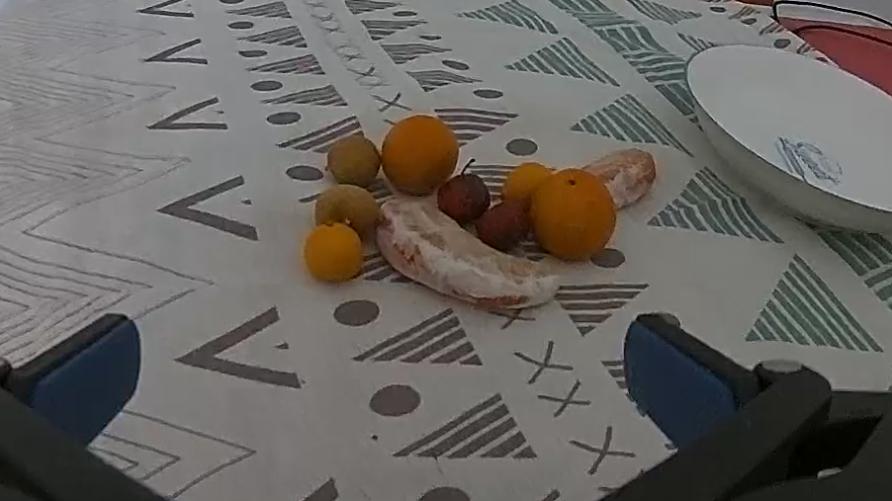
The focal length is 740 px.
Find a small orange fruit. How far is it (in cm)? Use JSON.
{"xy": [577, 215], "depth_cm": 32.2}
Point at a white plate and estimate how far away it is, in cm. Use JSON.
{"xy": [840, 152], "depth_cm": 43.9}
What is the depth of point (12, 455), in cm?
6.8
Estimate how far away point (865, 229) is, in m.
0.346
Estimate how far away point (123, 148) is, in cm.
37.1
